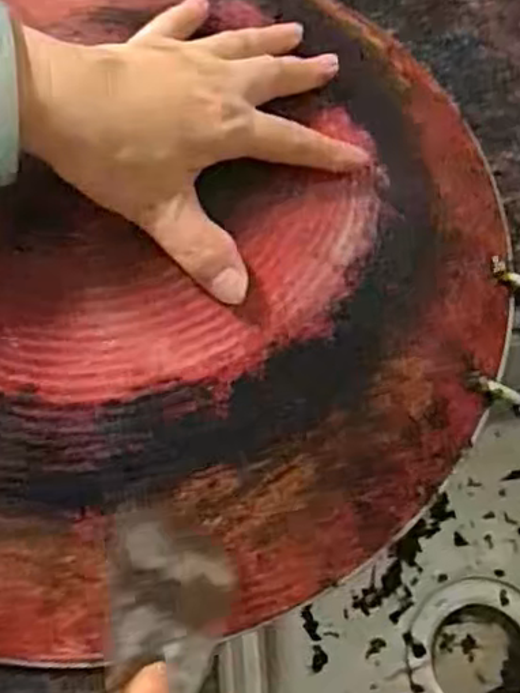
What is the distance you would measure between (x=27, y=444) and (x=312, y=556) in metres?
0.146

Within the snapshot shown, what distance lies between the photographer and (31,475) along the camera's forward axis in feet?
1.223

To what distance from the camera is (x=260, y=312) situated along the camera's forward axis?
1.246 feet

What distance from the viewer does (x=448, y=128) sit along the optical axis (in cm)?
51.2

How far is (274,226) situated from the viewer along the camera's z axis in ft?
1.264

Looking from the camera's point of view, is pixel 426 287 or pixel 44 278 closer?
pixel 44 278

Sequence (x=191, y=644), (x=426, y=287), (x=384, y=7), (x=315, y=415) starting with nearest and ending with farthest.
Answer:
(x=191, y=644), (x=315, y=415), (x=426, y=287), (x=384, y=7)

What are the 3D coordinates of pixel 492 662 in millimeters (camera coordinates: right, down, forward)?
(177, 241, 638)

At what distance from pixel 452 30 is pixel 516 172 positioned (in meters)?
0.126

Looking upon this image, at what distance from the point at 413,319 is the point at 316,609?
291mm

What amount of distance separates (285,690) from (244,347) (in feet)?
1.072

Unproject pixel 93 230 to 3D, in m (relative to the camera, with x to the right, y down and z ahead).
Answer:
(-0.070, -0.049, 0.362)

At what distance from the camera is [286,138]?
383 millimetres

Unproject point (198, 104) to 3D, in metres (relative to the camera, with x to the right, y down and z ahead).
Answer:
(-0.026, -0.101, 0.355)

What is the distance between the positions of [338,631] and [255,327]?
0.331 meters

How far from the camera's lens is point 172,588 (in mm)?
357

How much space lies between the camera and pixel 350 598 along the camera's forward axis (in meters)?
0.631

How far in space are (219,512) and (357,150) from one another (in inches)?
7.22

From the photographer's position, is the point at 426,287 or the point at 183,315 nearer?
the point at 183,315

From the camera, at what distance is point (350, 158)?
401 millimetres

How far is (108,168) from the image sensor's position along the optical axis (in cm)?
34.2

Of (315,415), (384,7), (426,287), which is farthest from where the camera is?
(384,7)

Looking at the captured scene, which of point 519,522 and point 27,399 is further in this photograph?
point 519,522
